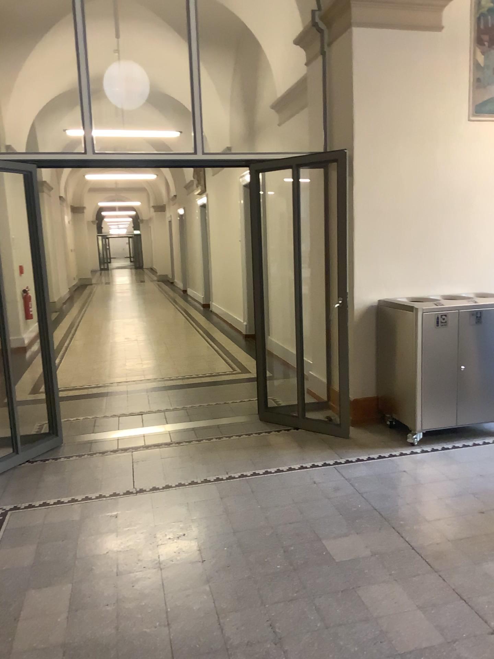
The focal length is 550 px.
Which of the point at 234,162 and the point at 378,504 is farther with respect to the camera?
the point at 234,162

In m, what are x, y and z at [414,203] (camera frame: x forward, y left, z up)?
(4.29, -1.32, 0.93)

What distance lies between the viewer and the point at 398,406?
4105 millimetres

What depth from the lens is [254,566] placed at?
2545 mm

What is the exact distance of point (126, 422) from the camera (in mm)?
4637

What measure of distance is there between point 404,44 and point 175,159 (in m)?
1.92

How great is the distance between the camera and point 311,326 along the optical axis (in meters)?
4.99

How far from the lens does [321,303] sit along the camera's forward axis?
15.9 ft

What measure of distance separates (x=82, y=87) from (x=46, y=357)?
6.61 ft

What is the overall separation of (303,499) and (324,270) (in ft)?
7.08

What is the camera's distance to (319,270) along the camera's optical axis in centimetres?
484

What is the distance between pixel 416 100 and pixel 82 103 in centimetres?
254

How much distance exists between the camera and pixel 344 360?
4391 mm

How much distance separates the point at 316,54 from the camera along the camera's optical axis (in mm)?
4633

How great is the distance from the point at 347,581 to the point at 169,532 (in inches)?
37.9

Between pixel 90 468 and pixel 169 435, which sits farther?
pixel 169 435

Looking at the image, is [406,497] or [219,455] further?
[219,455]

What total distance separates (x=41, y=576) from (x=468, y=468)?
2553 millimetres

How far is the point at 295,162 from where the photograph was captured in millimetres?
4094

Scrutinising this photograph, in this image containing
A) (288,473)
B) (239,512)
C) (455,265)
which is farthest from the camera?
(455,265)

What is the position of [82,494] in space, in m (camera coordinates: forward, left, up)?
(3.34, 1.00, -1.05)

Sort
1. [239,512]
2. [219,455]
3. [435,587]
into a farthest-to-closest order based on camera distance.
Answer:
[219,455] → [239,512] → [435,587]

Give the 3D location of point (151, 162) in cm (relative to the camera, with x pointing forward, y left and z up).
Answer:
(412, 71, 121)
